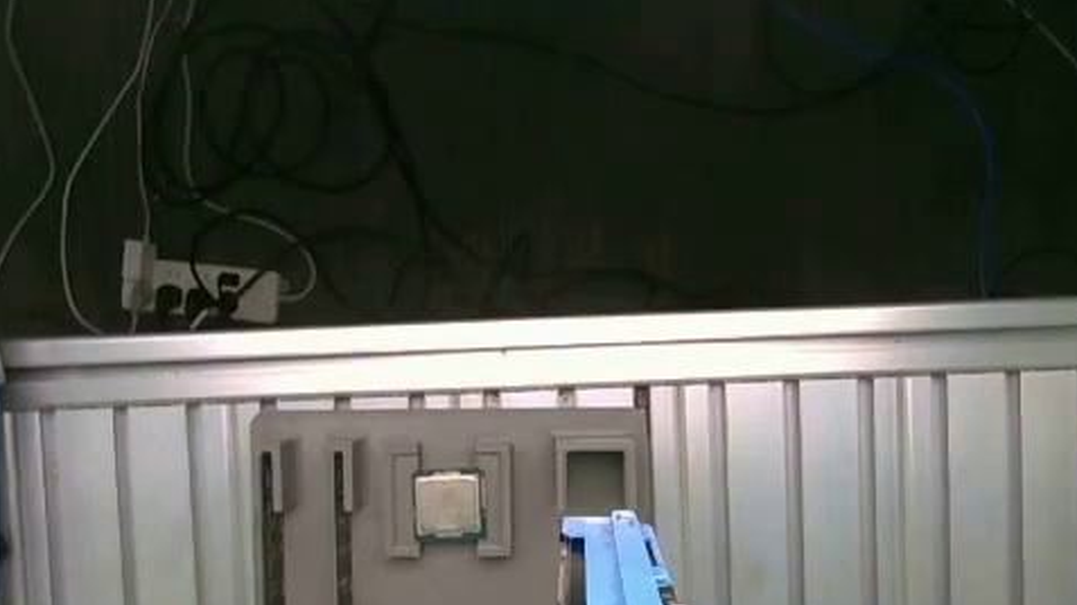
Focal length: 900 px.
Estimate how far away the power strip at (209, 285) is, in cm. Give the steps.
Real size: about 22.6 cm
Edges: (123, 275), (280, 294)
Apparent size = sqrt((280 - 123)^2 + (294 - 275)^2) = 158 px
Distance from the camera = focal length * real size / apparent size = 900 * 22.6 / 158 = 128.7 cm
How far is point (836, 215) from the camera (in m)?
1.314
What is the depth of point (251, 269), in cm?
129.2
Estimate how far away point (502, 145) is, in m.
1.294
